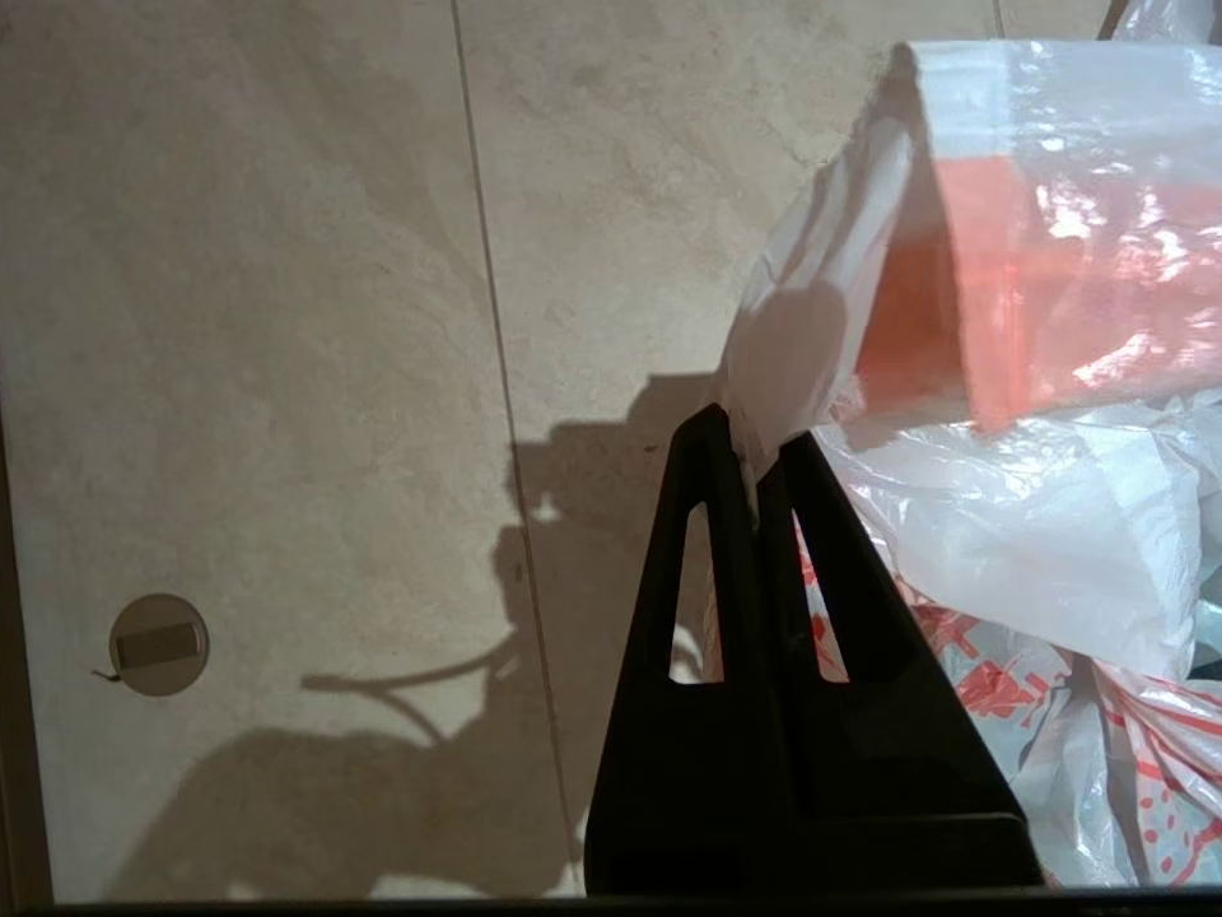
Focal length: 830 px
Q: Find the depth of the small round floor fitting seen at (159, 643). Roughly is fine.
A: The depth is 47 centimeters.
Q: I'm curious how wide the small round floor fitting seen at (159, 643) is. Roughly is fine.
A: That'd be about 6 centimeters.
